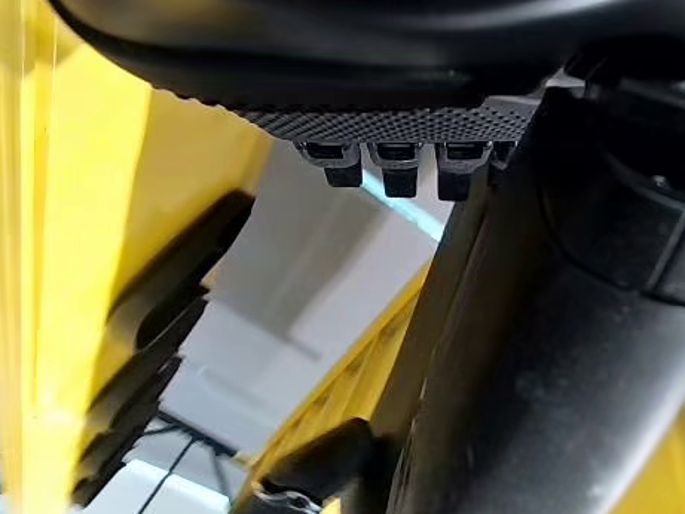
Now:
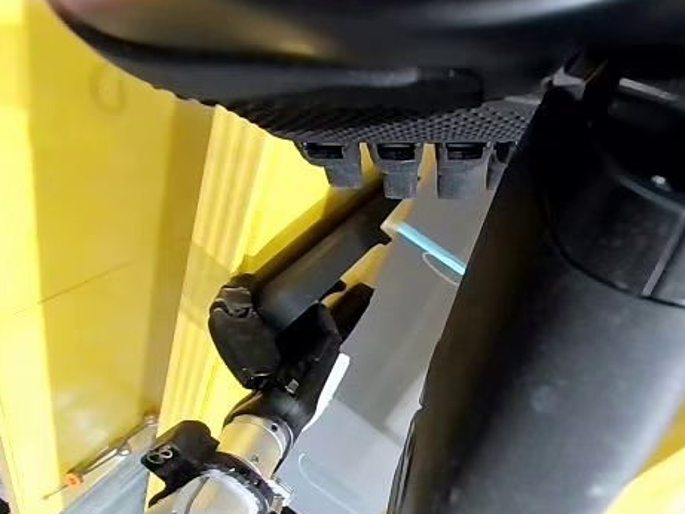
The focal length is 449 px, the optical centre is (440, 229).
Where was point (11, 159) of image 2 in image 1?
out of view
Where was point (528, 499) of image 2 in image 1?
moved
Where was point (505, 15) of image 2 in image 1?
on the gripper
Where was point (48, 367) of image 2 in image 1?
out of view
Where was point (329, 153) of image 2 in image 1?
on the gripper
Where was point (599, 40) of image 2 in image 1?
on the gripper
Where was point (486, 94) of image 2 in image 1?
on the gripper
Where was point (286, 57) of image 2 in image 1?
on the gripper
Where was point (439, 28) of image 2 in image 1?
on the gripper
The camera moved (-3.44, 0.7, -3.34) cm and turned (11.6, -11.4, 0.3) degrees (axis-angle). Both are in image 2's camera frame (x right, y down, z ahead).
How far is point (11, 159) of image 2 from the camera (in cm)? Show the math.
Same point in image 1: out of view, so can't triangulate
Depth by eye ~ 50.7 cm
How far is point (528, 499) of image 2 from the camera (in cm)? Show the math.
Same point in image 1: it moved, so can't triangulate
Depth by eye ~ 8.5 cm
